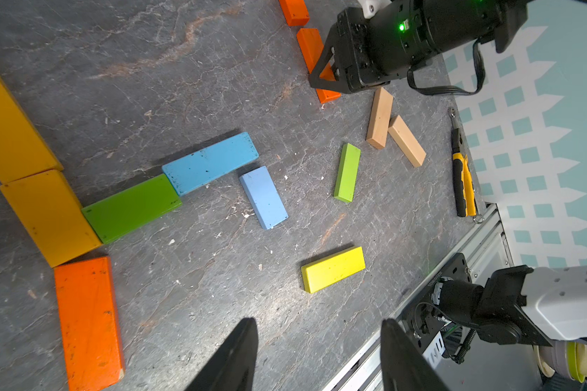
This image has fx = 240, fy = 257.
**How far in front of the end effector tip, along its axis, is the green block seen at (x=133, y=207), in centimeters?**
10.5 centimeters.

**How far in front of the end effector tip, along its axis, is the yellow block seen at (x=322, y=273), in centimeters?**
14.9 centimeters.

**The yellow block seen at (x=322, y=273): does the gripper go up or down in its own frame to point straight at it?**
Down.

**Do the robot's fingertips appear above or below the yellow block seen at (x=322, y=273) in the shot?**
Below.

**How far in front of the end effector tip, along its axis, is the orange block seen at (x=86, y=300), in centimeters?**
5.9 centimeters.

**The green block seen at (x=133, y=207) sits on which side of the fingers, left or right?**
Left.

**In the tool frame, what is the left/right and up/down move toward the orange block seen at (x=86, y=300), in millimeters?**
168 millimeters left, then 51 millimeters down.

